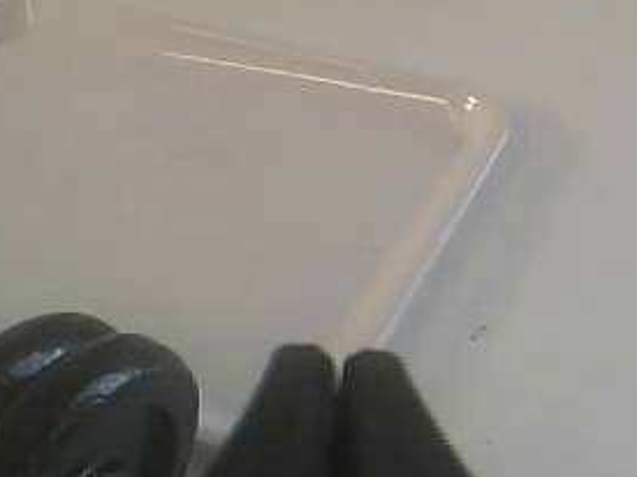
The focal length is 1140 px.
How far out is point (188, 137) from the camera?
1.398 feet

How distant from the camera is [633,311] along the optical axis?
0.340 m

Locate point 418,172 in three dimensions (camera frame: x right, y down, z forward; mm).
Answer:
(35, -23, 400)

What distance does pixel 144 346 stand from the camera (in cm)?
23.8

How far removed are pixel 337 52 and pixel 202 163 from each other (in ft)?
0.295

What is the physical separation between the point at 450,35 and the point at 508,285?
0.510ft

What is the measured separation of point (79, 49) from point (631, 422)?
0.286 metres

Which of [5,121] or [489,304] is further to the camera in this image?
[5,121]

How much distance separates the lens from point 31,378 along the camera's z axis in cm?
22.0

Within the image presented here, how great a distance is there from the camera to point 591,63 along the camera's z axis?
0.447 m

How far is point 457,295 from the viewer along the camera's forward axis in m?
0.350

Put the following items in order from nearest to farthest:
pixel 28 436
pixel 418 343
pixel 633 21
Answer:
pixel 28 436 < pixel 418 343 < pixel 633 21

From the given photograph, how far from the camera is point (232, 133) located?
1.401 feet

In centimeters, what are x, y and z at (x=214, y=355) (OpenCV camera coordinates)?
(-3.0, 3.4, 33.8)

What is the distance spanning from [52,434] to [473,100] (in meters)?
0.257

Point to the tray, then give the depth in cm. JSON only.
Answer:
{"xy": [128, 191], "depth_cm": 40.3}

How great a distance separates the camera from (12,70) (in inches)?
18.68
